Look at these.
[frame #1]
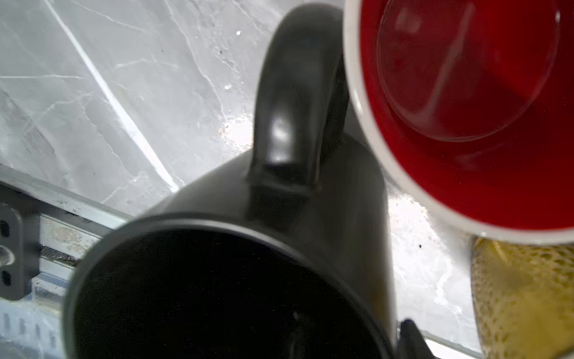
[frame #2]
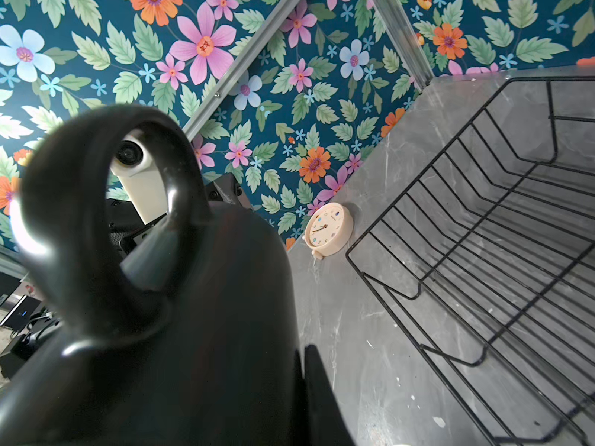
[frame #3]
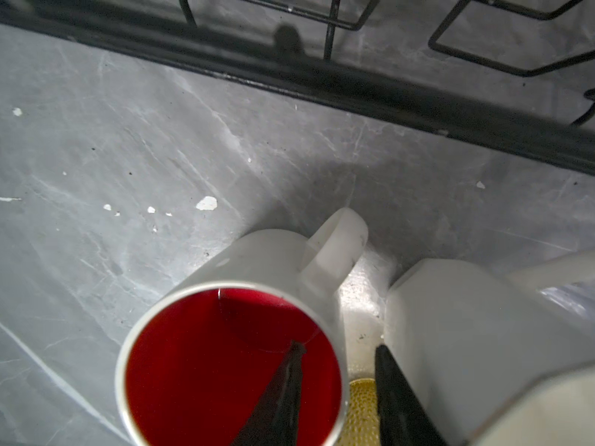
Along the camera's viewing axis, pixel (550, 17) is 0.12 meters out.
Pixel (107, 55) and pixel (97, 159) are 0.06 meters apart.
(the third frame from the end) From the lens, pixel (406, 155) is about 0.06 meters away.
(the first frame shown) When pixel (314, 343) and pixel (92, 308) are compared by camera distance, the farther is pixel (314, 343).
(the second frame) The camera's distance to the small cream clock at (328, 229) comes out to 0.60 meters.
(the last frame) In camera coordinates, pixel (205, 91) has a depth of 0.16 meters.
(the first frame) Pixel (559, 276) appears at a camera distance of 0.08 meters.
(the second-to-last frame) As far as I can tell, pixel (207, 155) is 0.64 meters from the camera.
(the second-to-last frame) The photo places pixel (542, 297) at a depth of 0.29 meters.
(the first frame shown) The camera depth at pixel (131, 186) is 0.19 meters.
